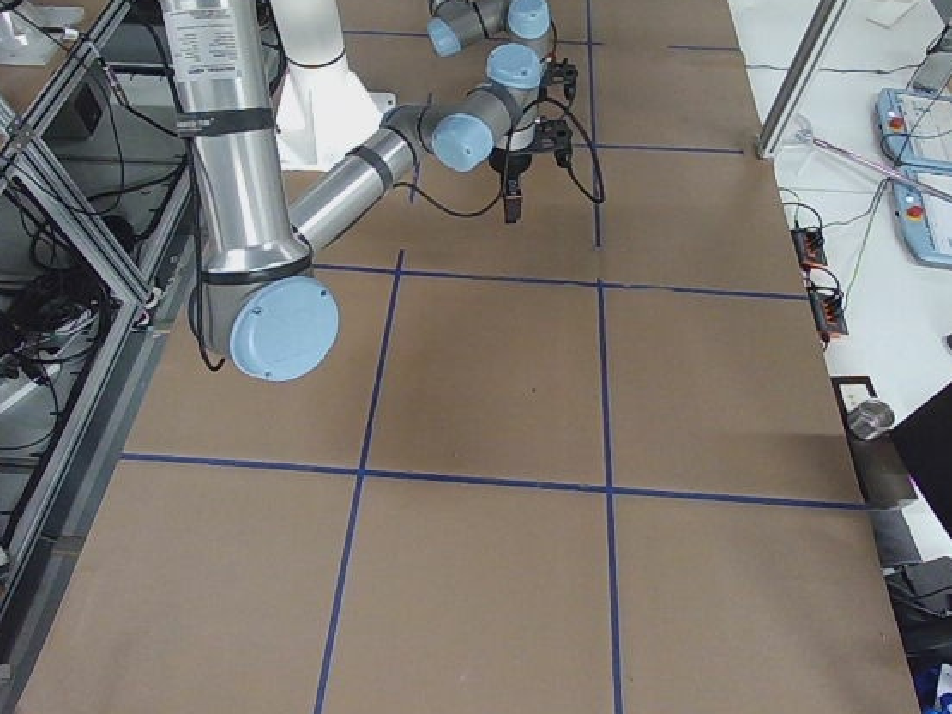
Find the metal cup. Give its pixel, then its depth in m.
(867, 419), 1.086 m
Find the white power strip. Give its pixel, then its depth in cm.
(2, 397), 187.0 cm
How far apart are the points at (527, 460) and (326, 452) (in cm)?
32.9
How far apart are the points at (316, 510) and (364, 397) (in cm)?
20.2
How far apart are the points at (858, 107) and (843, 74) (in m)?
0.142
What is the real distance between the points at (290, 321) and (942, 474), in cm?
93.0
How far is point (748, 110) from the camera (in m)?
1.538
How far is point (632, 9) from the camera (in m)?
1.789
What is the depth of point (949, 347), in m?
1.270
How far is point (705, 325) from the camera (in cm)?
118.7
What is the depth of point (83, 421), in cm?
187.5
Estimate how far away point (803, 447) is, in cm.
104.8
